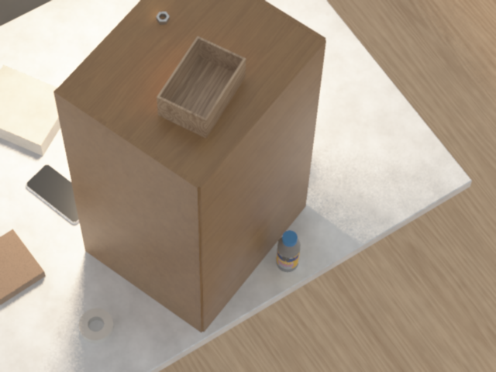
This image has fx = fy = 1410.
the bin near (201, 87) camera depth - 2.3 m
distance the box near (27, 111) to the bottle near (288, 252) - 0.6 m
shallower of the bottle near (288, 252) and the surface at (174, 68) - the surface at (174, 68)
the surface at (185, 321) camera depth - 2.8 m
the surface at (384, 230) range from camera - 2.9 m
